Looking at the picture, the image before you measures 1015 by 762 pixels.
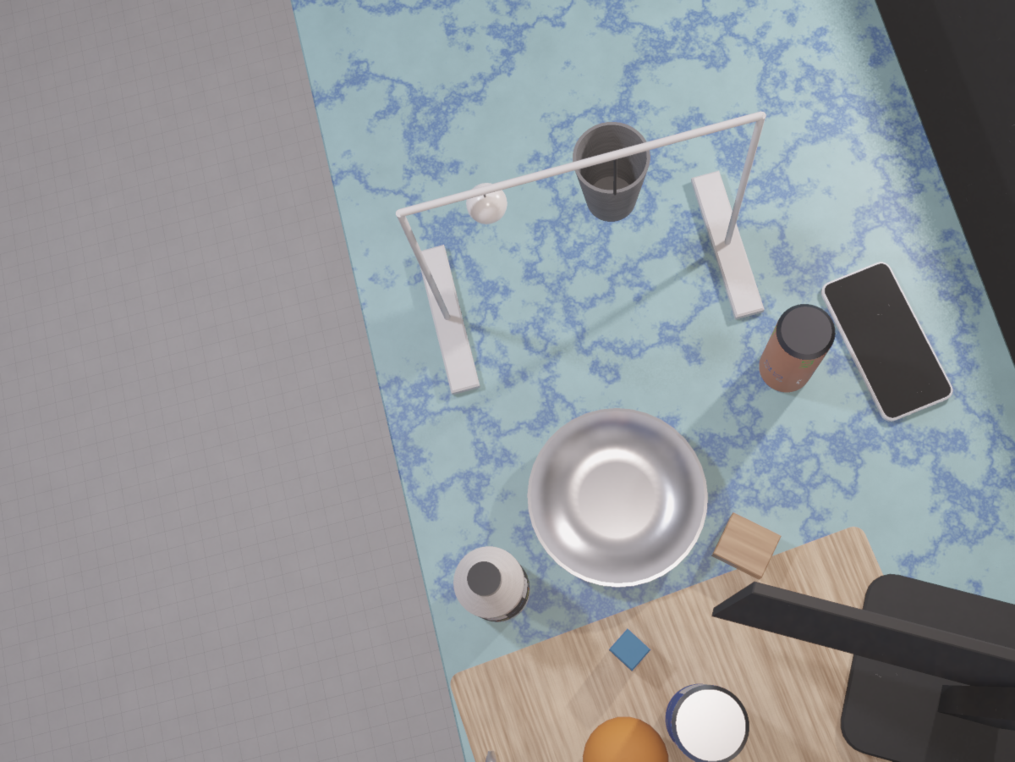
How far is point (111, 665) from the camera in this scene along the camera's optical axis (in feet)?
6.481

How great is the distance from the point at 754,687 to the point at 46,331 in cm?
154.3

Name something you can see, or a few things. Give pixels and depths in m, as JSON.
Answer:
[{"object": "bowl", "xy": [617, 497], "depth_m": 1.159}, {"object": "block", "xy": [746, 545], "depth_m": 1.115}]

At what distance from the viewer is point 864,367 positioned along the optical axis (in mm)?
1165

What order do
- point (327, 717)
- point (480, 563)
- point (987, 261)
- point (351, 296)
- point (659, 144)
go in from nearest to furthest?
1. point (659, 144)
2. point (480, 563)
3. point (987, 261)
4. point (327, 717)
5. point (351, 296)

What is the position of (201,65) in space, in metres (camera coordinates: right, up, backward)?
(-0.591, 0.609, -2.244)

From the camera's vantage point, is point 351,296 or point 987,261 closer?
point 987,261

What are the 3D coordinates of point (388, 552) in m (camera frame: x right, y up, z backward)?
(-0.203, -0.292, -1.982)

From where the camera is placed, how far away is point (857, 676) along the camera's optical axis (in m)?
1.092

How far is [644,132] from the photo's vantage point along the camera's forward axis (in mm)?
1256

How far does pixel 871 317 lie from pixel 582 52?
428 millimetres

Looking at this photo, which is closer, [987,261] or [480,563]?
[480,563]

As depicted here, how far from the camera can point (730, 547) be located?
43.95 inches

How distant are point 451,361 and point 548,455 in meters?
0.144

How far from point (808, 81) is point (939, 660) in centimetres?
66.1

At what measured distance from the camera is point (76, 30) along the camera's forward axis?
7.504 ft

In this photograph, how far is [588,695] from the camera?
1.118 m

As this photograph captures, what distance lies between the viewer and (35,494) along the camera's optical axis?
2061mm
